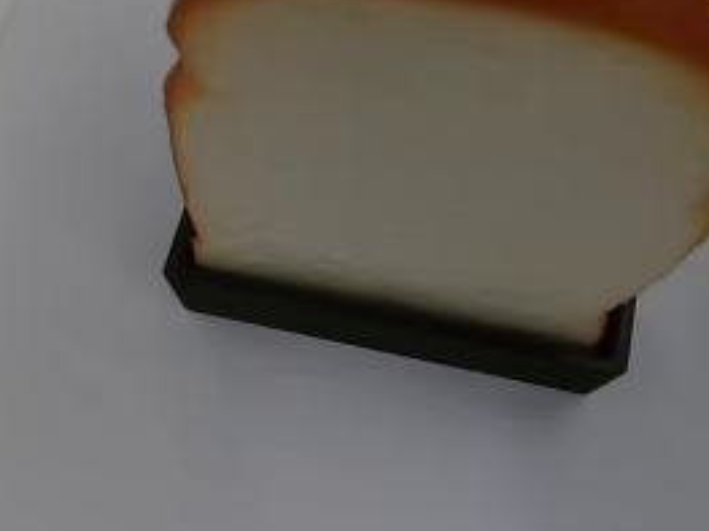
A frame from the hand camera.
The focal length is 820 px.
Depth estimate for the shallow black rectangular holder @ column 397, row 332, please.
8.5 inches
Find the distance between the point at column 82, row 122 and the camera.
10.0 inches
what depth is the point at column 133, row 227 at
9.6 inches
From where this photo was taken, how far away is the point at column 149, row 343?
9.1 inches
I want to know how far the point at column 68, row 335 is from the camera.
9.1 inches
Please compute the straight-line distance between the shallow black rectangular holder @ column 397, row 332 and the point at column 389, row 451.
1.3 inches
